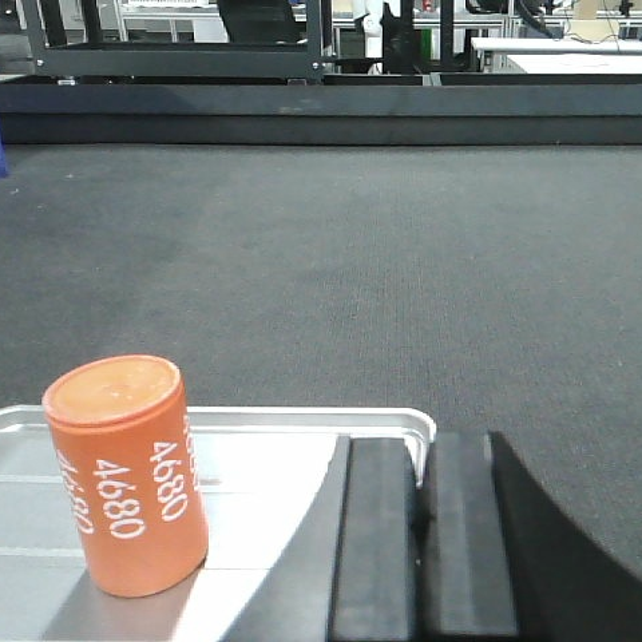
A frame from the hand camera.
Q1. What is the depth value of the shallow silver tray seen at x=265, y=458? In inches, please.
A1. The camera is 12.7 inches from the shallow silver tray seen at x=265, y=458.

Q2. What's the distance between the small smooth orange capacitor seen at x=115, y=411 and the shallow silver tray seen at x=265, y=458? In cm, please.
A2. I get 11.0 centimetres.

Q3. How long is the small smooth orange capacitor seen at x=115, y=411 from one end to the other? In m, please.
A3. 0.089 metres, roughly.

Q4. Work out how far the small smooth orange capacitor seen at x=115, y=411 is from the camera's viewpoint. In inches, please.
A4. Close to 8.9 inches.

